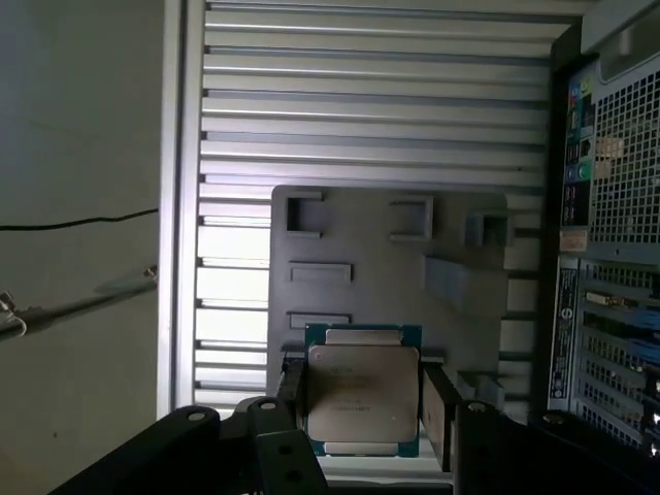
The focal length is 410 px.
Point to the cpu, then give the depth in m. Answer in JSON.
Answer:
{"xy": [362, 375], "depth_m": 0.156}

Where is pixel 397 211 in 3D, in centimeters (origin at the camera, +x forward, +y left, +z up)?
(37.6, -6.1, 3.7)

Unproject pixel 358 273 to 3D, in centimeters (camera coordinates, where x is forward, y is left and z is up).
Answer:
(37.9, -2.5, -2.0)

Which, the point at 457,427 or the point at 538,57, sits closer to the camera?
the point at 457,427

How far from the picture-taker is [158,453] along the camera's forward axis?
0.09 meters

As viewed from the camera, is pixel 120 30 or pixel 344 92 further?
pixel 120 30

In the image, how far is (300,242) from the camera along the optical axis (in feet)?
1.24

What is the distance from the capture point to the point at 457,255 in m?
0.38

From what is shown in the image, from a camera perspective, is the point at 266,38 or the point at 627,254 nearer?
the point at 627,254

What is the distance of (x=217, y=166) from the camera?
38.2cm

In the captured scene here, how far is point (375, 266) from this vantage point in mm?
378

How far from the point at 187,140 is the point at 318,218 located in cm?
14.3

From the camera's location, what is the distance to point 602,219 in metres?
0.31

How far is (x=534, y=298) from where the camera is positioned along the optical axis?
15.13 inches

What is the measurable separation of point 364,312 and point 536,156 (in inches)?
8.56

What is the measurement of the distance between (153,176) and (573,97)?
115.4cm

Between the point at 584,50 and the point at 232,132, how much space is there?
0.30 metres

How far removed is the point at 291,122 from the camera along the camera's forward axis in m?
0.38
